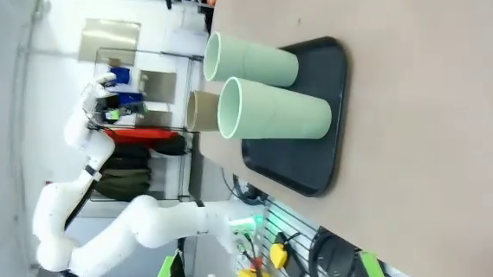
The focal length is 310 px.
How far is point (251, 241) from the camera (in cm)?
96.8
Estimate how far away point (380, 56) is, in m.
0.383
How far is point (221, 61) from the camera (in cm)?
48.4
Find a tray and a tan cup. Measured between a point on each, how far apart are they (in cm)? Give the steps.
Tray: at (301, 164), depth: about 55.1 cm
Tan cup: at (202, 108), depth: about 59.6 cm
Offset across the image: about 21.8 cm
Depth offset = 59.6 - 55.1 = 4.5 cm
Distance = sqrt(offset across the image^2 + depth offset^2) = sqrt(21.8^2 + 4.5^2) = 22.3 cm
